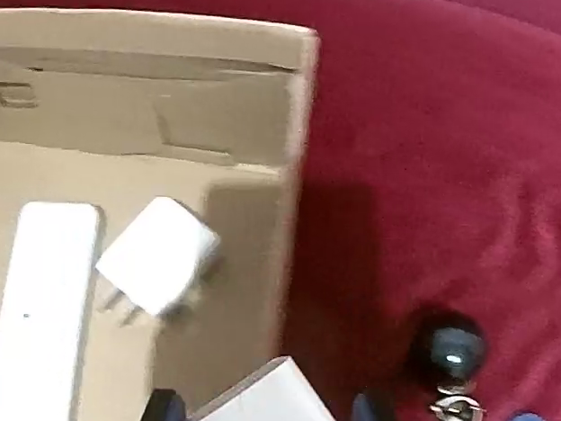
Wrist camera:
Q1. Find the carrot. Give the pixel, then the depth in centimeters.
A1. I don't see the carrot anywhere in the frame.

Q2. Where in the image do you see the dark ball, and how far from the camera (in centimeters)?
A2. [448, 349], 24.3 cm

Q3. Point to the long white bar, then give the depth in centimeters.
A3. [43, 331], 26.0 cm

